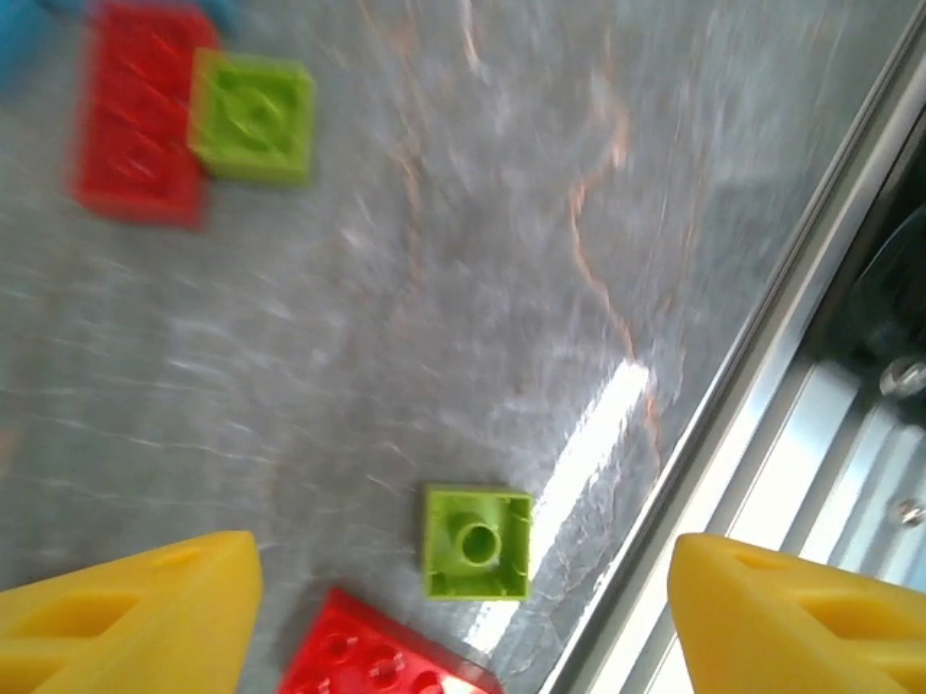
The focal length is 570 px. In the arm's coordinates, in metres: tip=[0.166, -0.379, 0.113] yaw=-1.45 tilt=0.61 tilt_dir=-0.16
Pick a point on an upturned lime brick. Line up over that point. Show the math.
Upturned lime brick: at (478, 541)
Going straight down, the gripper lands at: (410, 490)
Gap right in the image: about 0.020 m
Gap up in the image: about -0.015 m
Image right, in the arm's axes = (cos(yaw), sin(yaw)) = (cos(-1.45), sin(-1.45)) = (0.121, -0.993)
Image up, in the arm's axes = (-sin(yaw), cos(yaw)) = (0.993, 0.121)
Move = gap right * image right + gap up * image up = 0.020 * (0.121, -0.993) + (-0.015) * (0.993, 0.121) = (-0.012, -0.022) m
Goal = tip + move = (0.166, -0.379) + (-0.012, -0.022) = (0.154, -0.401) m
Length of the move = sqrt((-0.012)^2 + (-0.022)^2) = 0.025 m
Lined up already (within 0.02 m)? 0.025 >= 0.02, so no
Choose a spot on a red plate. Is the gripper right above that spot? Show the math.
Red plate: at (384, 662)
Going straight down, the gripper lands at: (410, 490)
Gap right in the image: about -0.009 m
Gap up in the image: about -0.048 m
Image right, in the arm's axes = (cos(yaw), sin(yaw)) = (cos(-1.45), sin(-1.45)) = (0.121, -0.993)
Image up, in the arm's axes = (-sin(yaw), cos(yaw)) = (0.993, 0.121)
Move = gap right * image right + gap up * image up = -0.009 * (0.121, -0.993) + (-0.048) * (0.993, 0.121) = (-0.049, 0.003) m
Goal = tip + move = (0.166, -0.379) + (-0.049, 0.003) = (0.117, -0.376) m
Length of the move = sqrt((-0.049)^2 + 0.003^2) = 0.049 m
Lined up (within 0.02 m)? 0.049 >= 0.02, so no
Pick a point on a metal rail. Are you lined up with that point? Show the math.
Metal rail: at (782, 391)
Going straight down, the gripper lands at: (410, 490)
Gap right in the image: about 0.142 m
Gap up in the image: about 0.032 m
Image right, in the arm's axes = (cos(yaw), sin(yaw)) = (cos(-1.45), sin(-1.45)) = (0.121, -0.993)
Image up, in the arm's axes = (-sin(yaw), cos(yaw)) = (0.993, 0.121)
Move = gap right * image right + gap up * image up = 0.142 * (0.121, -0.993) + 0.032 * (0.993, 0.121) = (0.049, -0.137) m
Goal = tip + move = (0.166, -0.379) + (0.049, -0.137) = (0.215, -0.516) m
Length of the move = sqrt(0.049^2 + (-0.137)^2) = 0.145 m
Lined up (within 0.02 m)? 0.145 >= 0.02, so no
